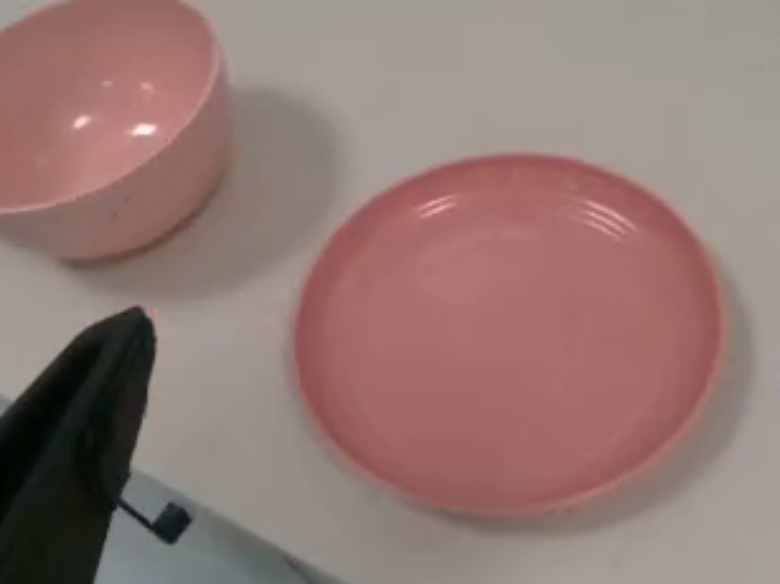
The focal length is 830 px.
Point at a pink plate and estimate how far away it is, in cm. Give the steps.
Location: (509, 323)
Edges: (293, 335), (722, 335)
Span in the image = 722 - 293 = 429 px
Real span ~ 16.6 cm
Depth = focal length * real span / span in the image = 830 * 16.6 / 429 = 32.1 cm
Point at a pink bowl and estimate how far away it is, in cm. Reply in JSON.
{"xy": [85, 120], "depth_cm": 42.4}
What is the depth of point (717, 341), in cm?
29.7
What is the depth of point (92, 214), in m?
0.33
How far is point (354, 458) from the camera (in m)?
0.32
